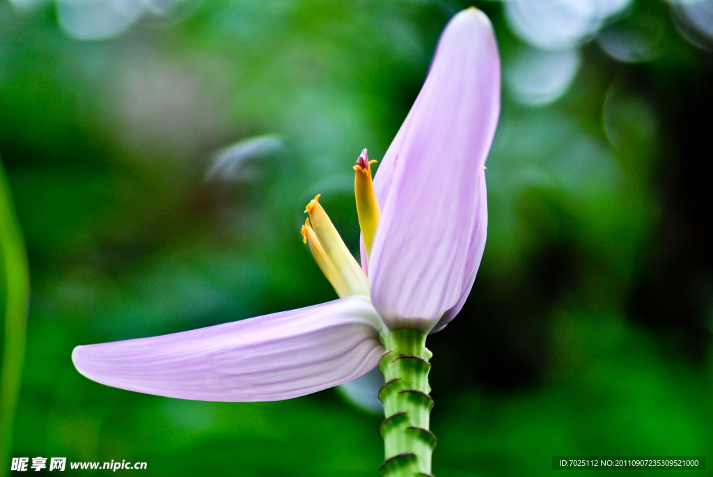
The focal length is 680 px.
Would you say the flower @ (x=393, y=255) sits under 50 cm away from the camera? yes
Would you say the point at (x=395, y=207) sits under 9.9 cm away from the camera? no
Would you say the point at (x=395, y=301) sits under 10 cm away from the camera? no
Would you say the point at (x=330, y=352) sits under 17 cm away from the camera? no
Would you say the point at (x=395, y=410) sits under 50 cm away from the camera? yes
